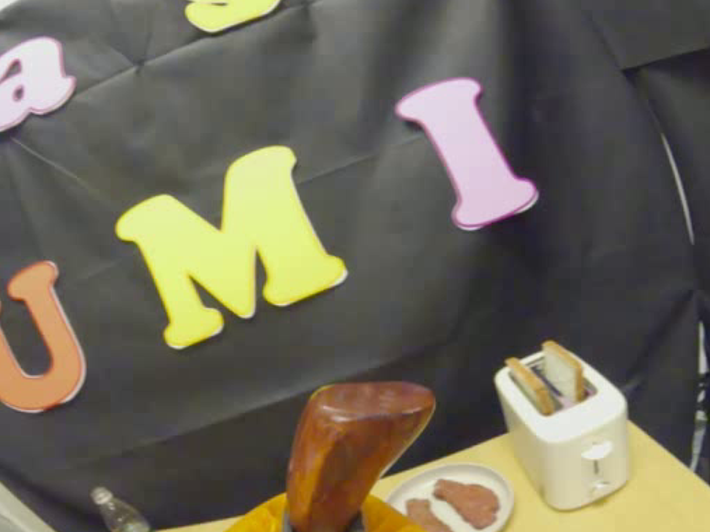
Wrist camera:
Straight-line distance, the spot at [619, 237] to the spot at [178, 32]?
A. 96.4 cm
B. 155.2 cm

A

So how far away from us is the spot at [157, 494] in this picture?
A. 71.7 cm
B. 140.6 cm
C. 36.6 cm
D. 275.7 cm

A

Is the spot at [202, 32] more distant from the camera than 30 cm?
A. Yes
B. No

A

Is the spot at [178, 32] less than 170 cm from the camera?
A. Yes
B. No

A

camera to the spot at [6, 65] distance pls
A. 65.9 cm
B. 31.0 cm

A

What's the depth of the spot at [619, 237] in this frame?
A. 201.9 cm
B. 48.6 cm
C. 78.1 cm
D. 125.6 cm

C

